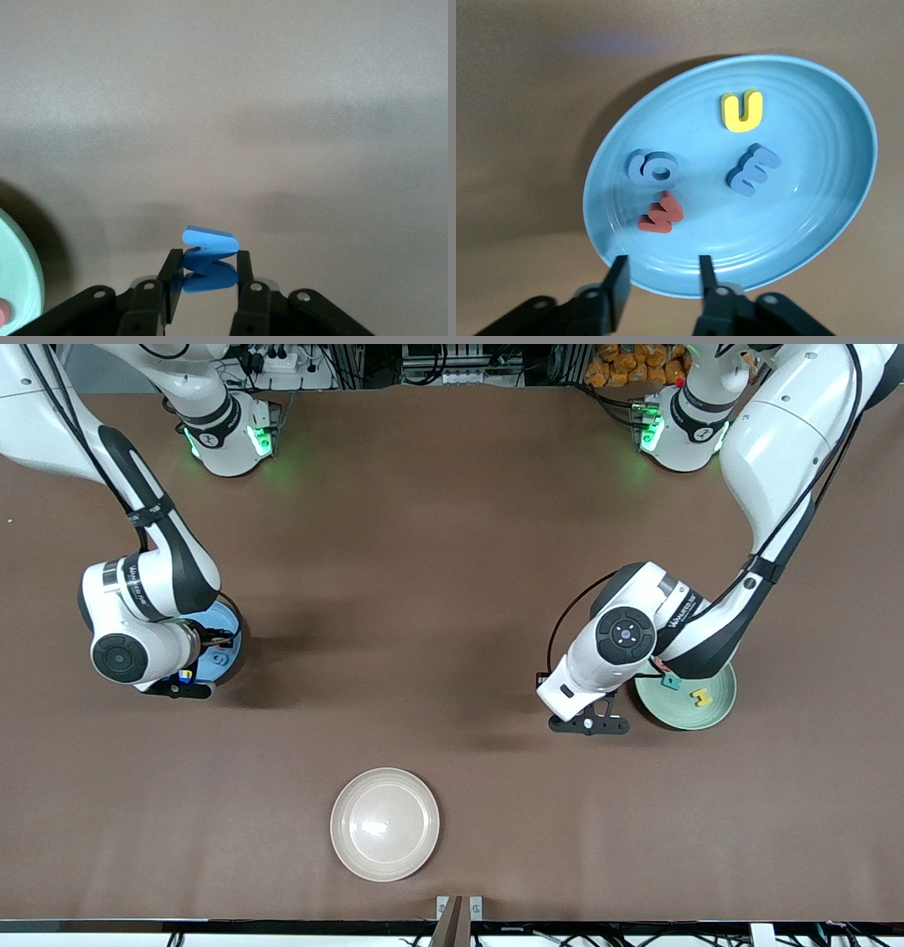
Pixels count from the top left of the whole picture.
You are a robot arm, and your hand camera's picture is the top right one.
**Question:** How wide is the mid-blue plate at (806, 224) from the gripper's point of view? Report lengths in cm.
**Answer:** 18.6

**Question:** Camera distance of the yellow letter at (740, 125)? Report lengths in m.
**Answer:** 0.163

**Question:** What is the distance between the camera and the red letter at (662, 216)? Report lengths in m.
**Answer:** 0.193

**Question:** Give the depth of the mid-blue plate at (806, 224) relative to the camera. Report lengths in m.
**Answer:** 0.220

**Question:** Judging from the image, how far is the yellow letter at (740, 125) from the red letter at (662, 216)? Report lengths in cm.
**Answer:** 8.3

